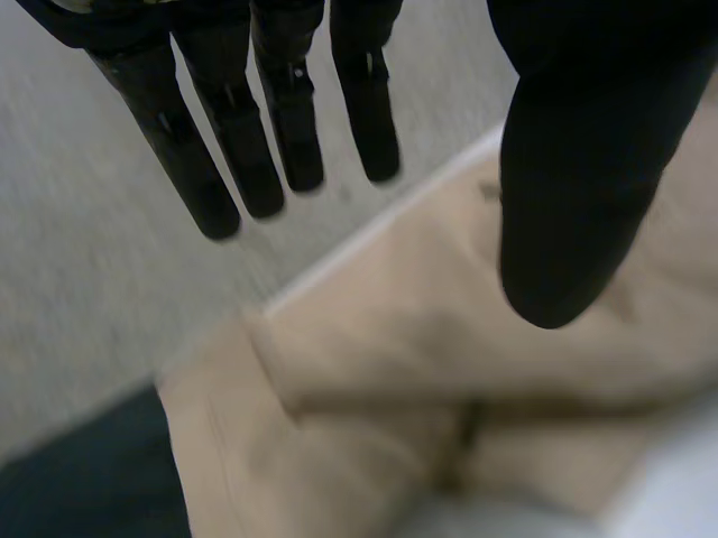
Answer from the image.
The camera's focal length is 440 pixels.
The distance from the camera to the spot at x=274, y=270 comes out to 28.4 inches.
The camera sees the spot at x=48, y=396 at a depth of 22.9 inches.
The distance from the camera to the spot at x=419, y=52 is 32.8 inches.
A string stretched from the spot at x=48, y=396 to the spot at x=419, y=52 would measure 32.6 inches.
